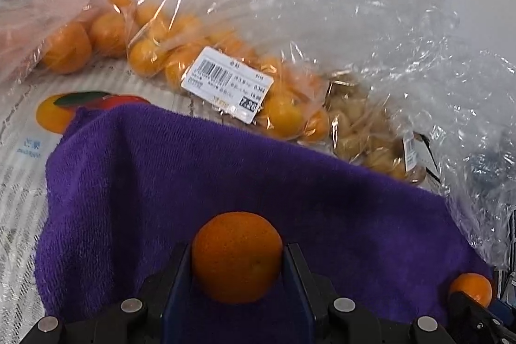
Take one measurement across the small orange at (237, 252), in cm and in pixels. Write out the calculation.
Actual size ≈ 4.0 cm
Endpoints: (237, 211), (237, 303)
Size in pixels = 303 - 211 = 92 px
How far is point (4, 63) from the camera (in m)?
0.118
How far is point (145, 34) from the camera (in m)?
0.189
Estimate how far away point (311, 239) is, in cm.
17.2
